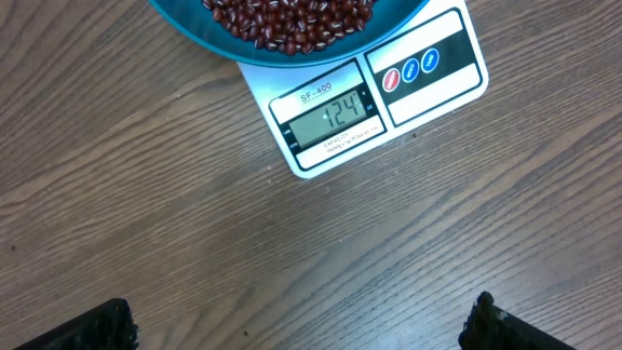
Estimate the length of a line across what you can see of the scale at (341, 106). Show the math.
Physical span ≈ 15.4 cm
Edges: (268, 123), (480, 53)
Span in pixels = √((480 − 268)² + (123 − 53)²) = 223 px
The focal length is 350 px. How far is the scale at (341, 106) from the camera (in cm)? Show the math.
Distance = focal length × physical span / span in pixels = 350 × 15.4 / 223 = 24.2 cm
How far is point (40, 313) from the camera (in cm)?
30.4
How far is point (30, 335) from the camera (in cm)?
30.8
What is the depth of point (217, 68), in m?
0.26
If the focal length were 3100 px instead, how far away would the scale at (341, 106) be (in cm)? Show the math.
Distance = focal length × physical span / span in pixels = 3100 × 15.4 / 223 = 214.1 cm
